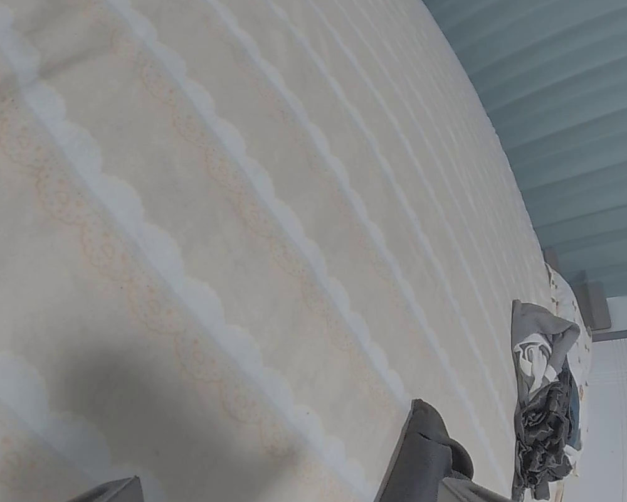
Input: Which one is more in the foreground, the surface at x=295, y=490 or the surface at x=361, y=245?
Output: the surface at x=295, y=490
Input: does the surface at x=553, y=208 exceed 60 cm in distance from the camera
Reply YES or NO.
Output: YES
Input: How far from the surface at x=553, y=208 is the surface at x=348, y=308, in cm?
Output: 166.2 cm
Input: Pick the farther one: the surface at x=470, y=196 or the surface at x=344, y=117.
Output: the surface at x=470, y=196
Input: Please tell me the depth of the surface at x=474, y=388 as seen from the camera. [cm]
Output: 34.0 cm
